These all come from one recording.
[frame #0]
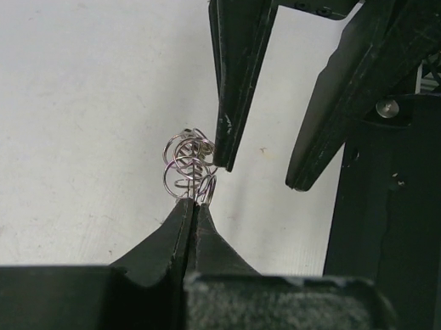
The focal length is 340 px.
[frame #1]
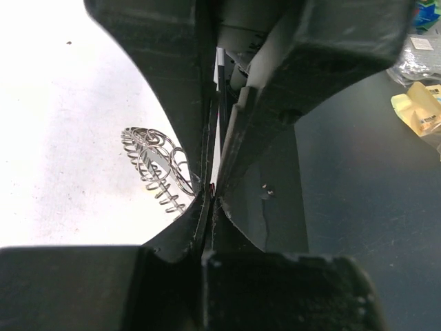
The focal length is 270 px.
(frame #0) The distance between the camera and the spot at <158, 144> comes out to 47.3 cm.
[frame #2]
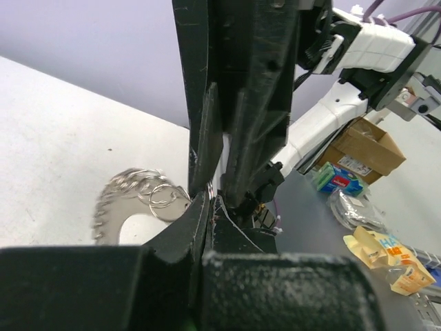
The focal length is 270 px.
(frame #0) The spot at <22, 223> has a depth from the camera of 44.9 cm.
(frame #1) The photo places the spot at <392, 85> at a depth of 55.9 cm.
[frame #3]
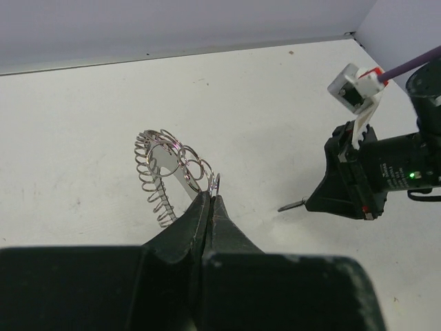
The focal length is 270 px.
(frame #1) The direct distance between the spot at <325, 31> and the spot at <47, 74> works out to 46.4 cm.
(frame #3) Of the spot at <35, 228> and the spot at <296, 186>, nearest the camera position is the spot at <35, 228>.
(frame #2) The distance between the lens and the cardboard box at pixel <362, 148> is 92.0 cm.
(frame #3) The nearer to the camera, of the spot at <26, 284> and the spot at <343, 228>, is the spot at <26, 284>.
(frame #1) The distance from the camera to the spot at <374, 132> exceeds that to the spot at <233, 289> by 48.1 cm.
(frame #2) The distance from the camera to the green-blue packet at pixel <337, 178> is 78.5 cm.
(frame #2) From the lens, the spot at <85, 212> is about 42.2 cm away.
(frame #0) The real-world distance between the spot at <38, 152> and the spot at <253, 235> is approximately 33.3 cm.
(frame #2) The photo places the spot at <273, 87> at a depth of 14.9 cm.
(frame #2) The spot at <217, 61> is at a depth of 16.2 cm.
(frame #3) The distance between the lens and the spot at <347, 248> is 43.9 cm.
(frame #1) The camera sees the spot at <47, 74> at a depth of 40.1 cm.
